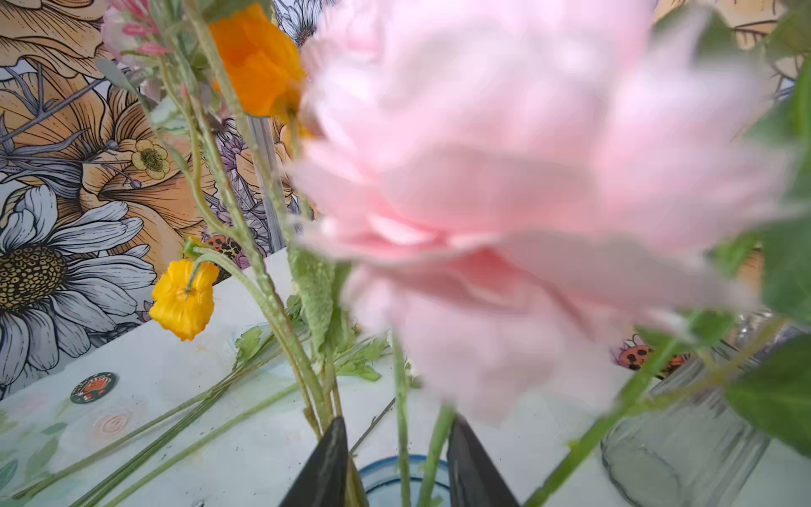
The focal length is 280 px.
<question>Find how much the smooth stem at x=215, y=434 is above or below the end effector axis, per the wrist camera.</question>
<answer>Down by 10.3 in.</answer>
<question>How much left-right adjustment before the fingers are lined up with the smooth stem at x=215, y=434?</question>
<answer>Left by 9.3 in.</answer>
<question>I'd like the distance from the camera to the smooth stem at x=215, y=434.</question>
<answer>14.7 in.</answer>
